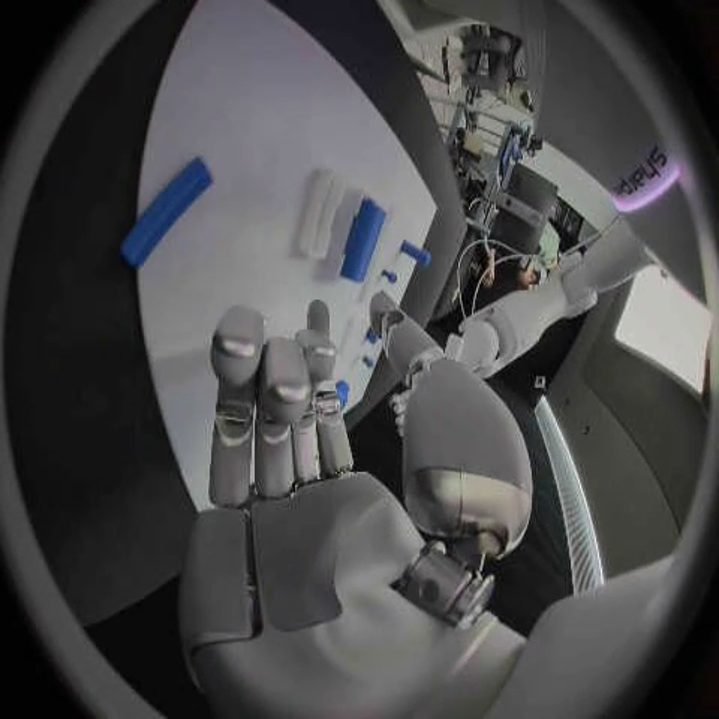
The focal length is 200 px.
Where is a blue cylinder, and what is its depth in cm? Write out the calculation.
Location: (360, 238)
Endpoints: (347, 235), (376, 245)
Apparent span = √((376 - 347)² + (245 - 235)²) = 31 px
Real span ≈ 2.8 cm
Depth = focal length × real span / apparent span = 200 × 2.8 / 31 = 18.1 cm
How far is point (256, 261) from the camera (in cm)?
12.6
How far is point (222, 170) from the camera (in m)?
0.079
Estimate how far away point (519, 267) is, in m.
1.008
